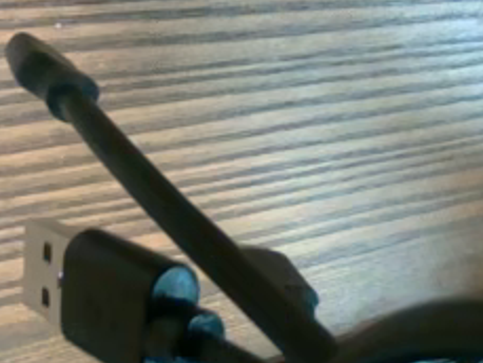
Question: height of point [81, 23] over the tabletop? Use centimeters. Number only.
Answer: 0

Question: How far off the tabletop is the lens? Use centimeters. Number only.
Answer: 13

